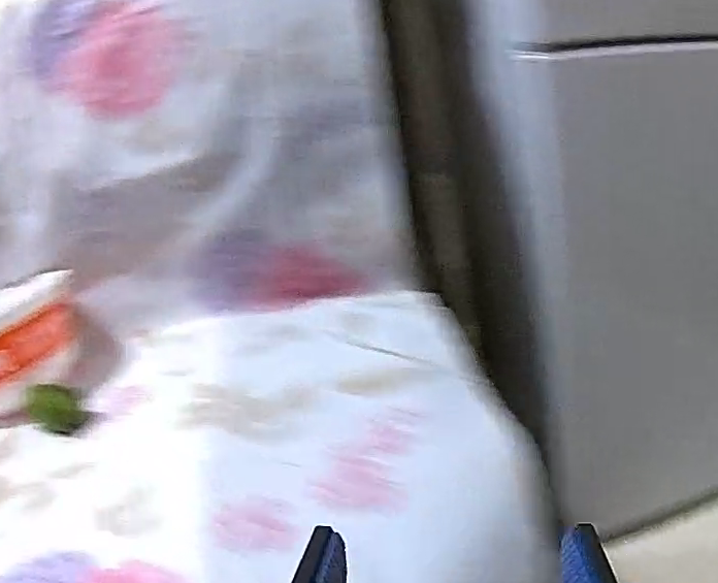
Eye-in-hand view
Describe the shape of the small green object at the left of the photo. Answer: Roundish, like a small blob
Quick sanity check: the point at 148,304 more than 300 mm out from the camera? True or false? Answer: True.
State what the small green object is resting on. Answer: The white floral cloth
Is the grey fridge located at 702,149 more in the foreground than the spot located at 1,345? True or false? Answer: False.
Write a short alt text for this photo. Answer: A blurry view of a white cloth with pink and purple flower prints beside a grey panelled surface, with gripper tips at the bottom.
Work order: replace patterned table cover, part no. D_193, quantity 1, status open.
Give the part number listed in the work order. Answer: The part number listed is D_193.
